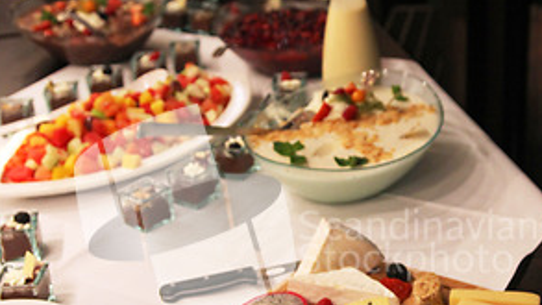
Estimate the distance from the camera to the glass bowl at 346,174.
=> Approximately 1.52 m.
